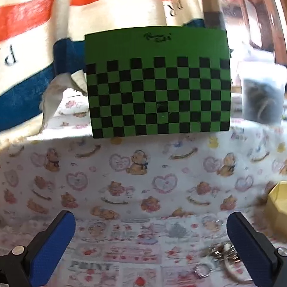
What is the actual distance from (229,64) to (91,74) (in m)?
0.164

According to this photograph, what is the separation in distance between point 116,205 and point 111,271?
111mm

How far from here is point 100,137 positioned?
0.711ft

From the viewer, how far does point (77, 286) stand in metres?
0.141

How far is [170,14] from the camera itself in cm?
29.3

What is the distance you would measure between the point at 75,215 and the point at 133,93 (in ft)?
0.712

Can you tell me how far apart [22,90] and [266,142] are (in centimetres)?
38.3

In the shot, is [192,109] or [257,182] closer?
[192,109]

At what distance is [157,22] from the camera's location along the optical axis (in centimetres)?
27.5

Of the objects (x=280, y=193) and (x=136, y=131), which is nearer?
(x=136, y=131)

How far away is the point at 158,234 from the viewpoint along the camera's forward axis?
230 millimetres

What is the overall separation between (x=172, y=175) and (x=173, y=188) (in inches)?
0.90

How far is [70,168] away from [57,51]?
0.168 metres

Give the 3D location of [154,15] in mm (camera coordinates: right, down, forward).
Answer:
(18, -237, 269)

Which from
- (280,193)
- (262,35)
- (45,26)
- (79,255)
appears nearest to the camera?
(79,255)

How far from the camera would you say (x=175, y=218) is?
26.2 cm

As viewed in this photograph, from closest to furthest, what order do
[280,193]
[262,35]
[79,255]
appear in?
[79,255]
[280,193]
[262,35]

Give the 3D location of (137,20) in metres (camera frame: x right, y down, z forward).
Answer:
(-0.013, -0.221, 0.268)

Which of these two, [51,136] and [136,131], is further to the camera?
[51,136]

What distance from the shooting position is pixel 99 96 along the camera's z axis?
201 millimetres

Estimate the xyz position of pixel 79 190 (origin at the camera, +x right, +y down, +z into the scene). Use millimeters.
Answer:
(-99, 70, 258)

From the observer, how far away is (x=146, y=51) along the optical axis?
0.184 meters

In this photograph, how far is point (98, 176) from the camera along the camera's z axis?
0.823 ft
